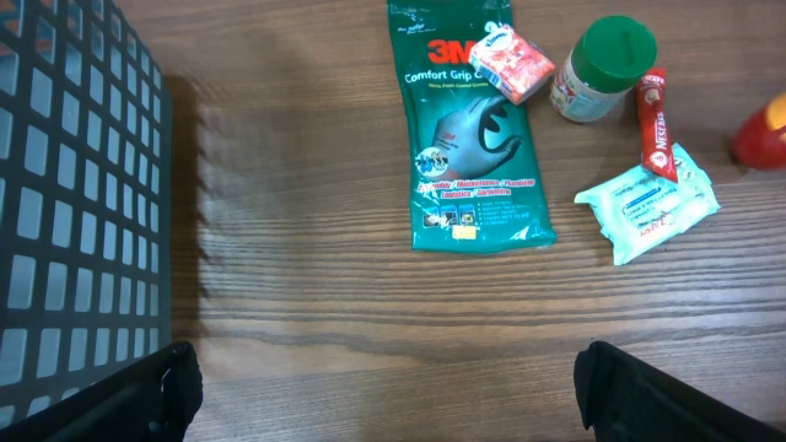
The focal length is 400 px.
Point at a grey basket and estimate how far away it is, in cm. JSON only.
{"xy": [86, 108], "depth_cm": 26.4}
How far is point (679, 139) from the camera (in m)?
0.419
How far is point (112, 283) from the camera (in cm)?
27.3
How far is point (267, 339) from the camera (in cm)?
37.4
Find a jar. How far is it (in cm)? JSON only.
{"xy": [612, 55], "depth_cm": 34.6}
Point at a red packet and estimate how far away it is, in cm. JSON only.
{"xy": [656, 140], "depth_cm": 37.8}
